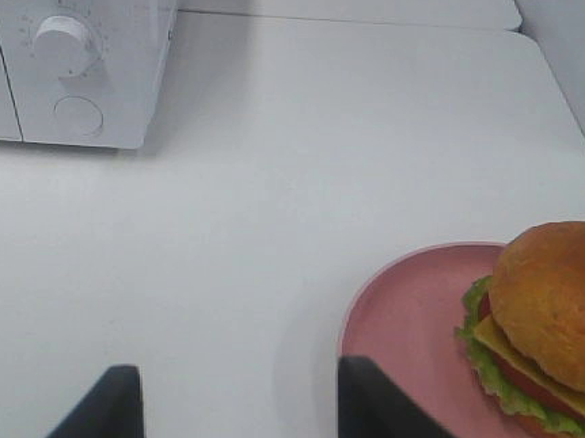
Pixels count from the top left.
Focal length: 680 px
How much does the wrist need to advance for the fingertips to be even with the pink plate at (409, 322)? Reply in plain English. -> About 0.279 metres.
